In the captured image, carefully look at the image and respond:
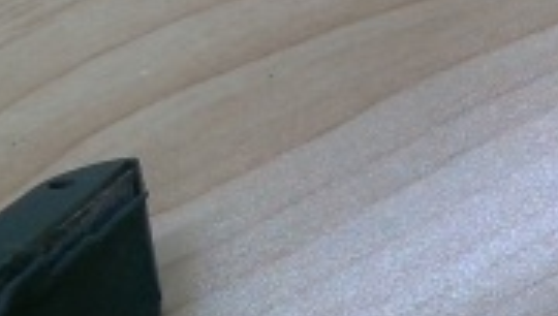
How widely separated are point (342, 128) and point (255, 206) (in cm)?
1.9

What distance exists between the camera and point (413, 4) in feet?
0.398

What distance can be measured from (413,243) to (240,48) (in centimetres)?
4.7

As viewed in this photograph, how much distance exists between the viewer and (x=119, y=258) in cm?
8.6

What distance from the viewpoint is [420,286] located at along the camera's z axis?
0.099 m

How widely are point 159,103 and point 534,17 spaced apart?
0.220ft

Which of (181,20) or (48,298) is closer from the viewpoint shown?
(48,298)

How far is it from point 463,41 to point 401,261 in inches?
1.65

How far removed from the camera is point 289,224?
0.107m

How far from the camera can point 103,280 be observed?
8.2 cm

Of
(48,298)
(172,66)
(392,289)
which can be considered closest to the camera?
(48,298)

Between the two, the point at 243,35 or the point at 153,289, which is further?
the point at 243,35

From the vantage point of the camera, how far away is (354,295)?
3.93 inches

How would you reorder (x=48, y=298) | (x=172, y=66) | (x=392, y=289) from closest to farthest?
(x=48, y=298)
(x=392, y=289)
(x=172, y=66)

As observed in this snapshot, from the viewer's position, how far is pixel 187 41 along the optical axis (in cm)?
12.5

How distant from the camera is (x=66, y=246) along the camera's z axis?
76 millimetres

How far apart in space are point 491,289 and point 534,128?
0.029 m

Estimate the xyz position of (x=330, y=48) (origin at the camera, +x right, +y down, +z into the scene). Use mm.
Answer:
(9, -19, 120)

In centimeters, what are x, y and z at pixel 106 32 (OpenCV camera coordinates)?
(-2.9, -2.2, 12.9)

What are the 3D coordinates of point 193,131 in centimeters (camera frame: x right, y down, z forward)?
(-1.3, -0.4, 11.7)

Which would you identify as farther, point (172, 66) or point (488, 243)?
point (172, 66)

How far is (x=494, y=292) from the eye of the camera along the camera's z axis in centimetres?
9.6

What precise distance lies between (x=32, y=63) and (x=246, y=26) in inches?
1.45
